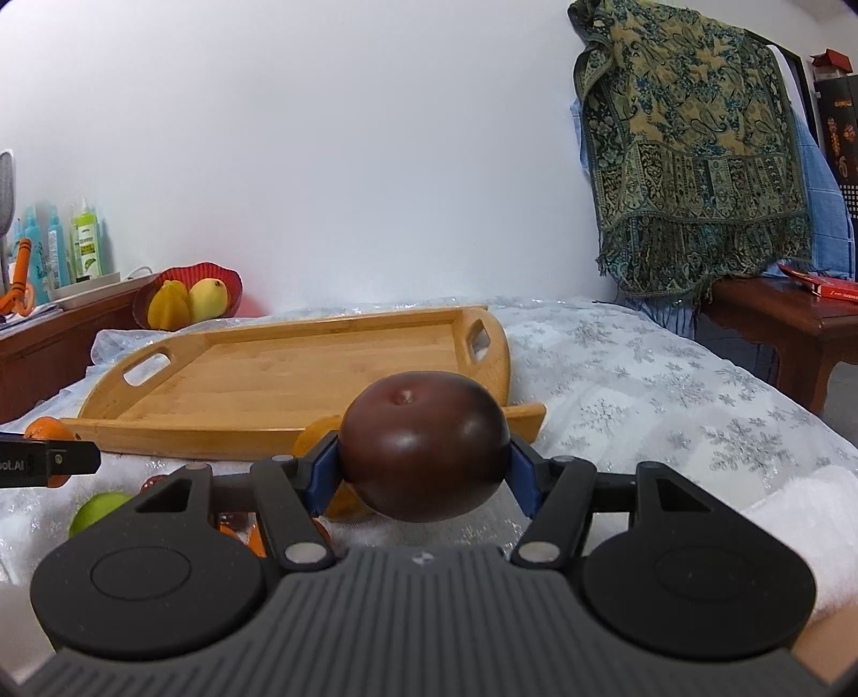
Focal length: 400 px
Planning a pinch grasp on the dark red apple @ (x=424, y=441): how wide is it in cm? Format: JSON -> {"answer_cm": 5.5}
Is the patterned cloth @ (x=689, y=129) or the dark red apple @ (x=424, y=441) the nearer one? Format: JSON -> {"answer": "dark red apple"}
